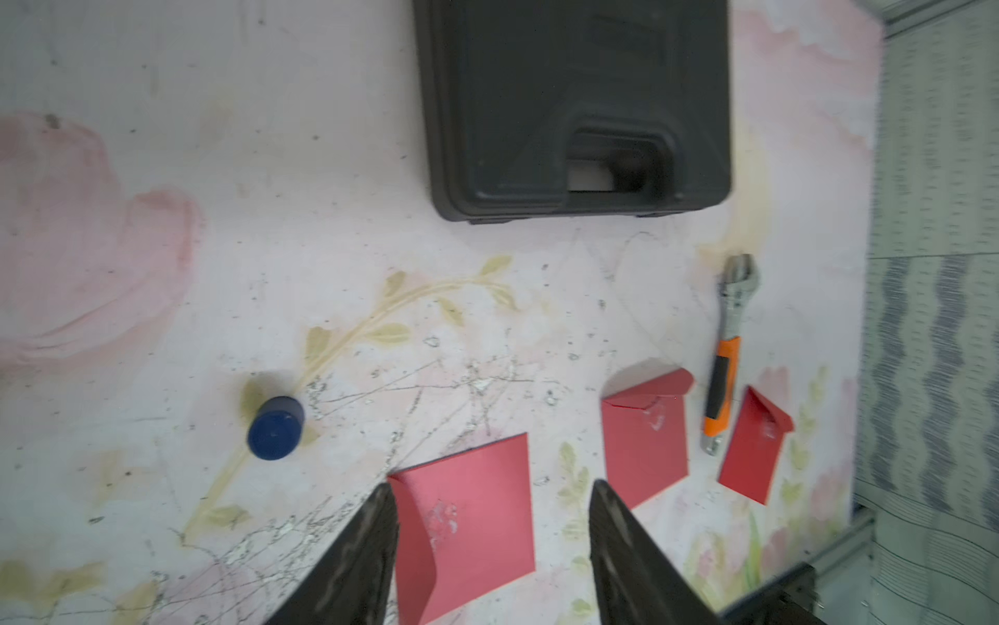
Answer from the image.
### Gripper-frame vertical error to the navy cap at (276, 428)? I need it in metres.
Down by 0.047 m

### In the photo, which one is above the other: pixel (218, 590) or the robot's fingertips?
The robot's fingertips

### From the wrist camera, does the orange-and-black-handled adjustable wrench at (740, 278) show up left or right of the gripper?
Right

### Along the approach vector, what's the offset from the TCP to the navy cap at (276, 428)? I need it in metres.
0.072 m

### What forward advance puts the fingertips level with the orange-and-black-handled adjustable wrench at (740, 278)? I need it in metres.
0.280 m

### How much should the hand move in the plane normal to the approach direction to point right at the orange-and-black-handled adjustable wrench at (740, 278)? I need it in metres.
Right by 0.263 m / down by 0.057 m

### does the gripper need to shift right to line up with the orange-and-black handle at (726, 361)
Yes

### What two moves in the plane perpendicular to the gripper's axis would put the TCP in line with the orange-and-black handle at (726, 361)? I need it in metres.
Right by 0.244 m / down by 0.127 m

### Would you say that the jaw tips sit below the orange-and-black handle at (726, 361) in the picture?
Yes

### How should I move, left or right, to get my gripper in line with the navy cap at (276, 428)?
Left

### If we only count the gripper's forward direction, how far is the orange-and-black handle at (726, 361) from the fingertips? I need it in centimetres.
23.9 cm

